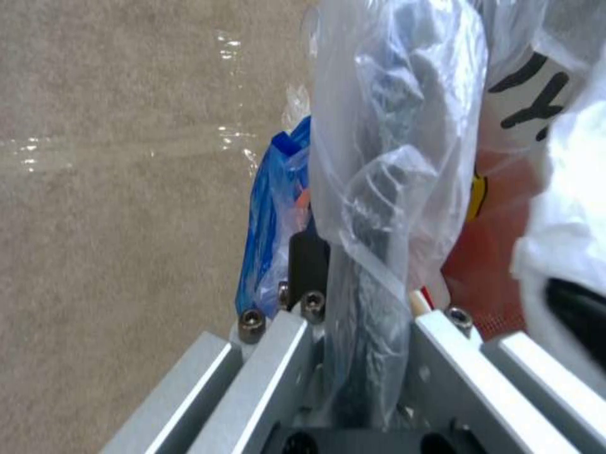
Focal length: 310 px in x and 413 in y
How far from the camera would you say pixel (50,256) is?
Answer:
38.9 cm
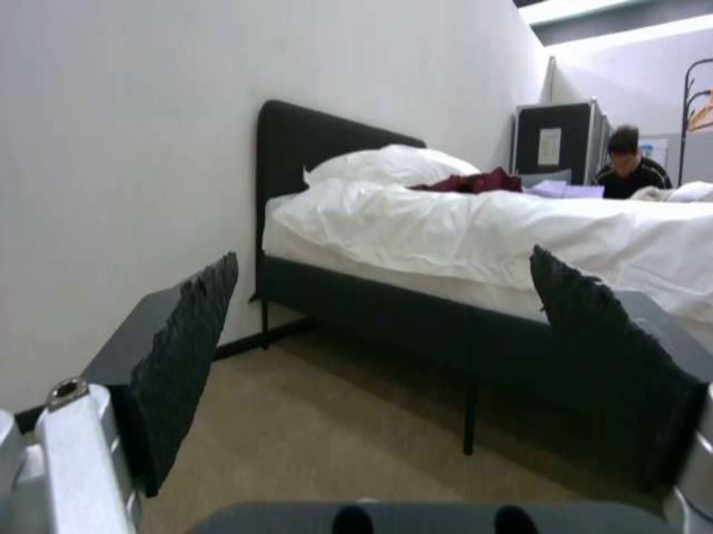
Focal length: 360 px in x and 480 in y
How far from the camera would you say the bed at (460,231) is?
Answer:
96.3 cm
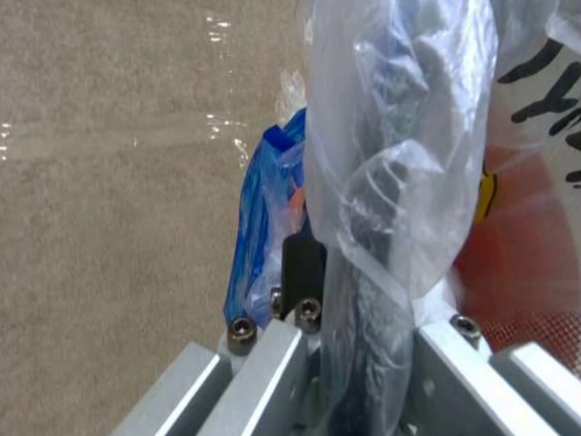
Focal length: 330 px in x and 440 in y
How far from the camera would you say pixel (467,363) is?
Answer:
7.4 cm
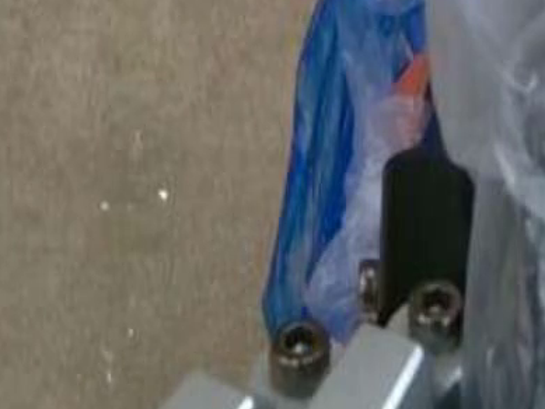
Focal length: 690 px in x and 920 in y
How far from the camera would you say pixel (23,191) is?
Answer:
49.6 cm
